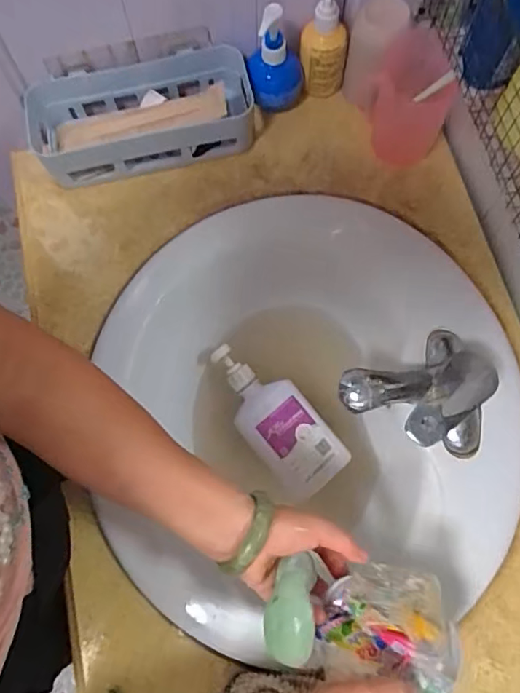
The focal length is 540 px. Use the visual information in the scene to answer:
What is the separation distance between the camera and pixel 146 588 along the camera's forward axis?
509 mm

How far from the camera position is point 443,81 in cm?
54.8

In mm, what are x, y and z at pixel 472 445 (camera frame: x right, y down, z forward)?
(209, 98, 528)

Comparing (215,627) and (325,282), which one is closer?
(215,627)

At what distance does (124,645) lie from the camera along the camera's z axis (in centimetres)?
49.9

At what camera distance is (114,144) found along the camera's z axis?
0.587m

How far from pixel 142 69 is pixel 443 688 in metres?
0.659

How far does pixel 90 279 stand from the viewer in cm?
60.9

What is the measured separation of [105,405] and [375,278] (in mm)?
346

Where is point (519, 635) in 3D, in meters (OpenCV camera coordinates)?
(0.238, 0.265, 0.492)

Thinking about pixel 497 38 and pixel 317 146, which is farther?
pixel 317 146

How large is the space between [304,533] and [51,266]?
41.6cm

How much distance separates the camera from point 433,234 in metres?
0.608

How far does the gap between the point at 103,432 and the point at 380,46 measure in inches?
19.18

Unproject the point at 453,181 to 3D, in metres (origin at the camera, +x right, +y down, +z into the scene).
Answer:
(0.224, -0.191, 0.621)

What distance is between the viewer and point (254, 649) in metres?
0.486

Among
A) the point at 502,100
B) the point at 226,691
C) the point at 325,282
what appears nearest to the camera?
the point at 502,100

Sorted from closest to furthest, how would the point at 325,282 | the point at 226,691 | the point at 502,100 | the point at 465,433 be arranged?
the point at 502,100
the point at 226,691
the point at 465,433
the point at 325,282

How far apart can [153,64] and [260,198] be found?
0.619 feet

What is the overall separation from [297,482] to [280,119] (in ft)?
1.403

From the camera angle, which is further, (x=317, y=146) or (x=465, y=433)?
(x=317, y=146)

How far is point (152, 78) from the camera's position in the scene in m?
0.615

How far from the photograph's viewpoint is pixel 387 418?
0.578 m
